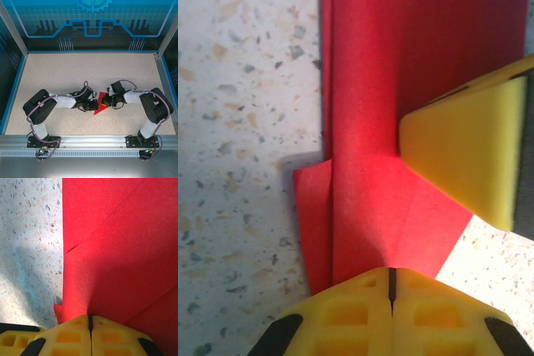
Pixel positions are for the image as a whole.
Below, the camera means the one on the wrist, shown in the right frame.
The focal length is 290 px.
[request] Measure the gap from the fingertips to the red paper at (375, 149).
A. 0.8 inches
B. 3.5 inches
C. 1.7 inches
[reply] C
